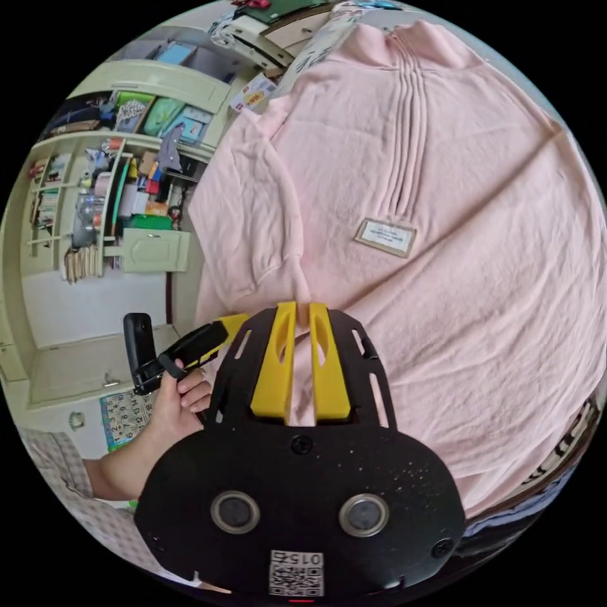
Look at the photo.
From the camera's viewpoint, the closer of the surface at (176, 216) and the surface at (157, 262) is the surface at (157, 262).
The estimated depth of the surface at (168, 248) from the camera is 4.0 feet.
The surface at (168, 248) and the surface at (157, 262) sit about 0.5 feet from each other.
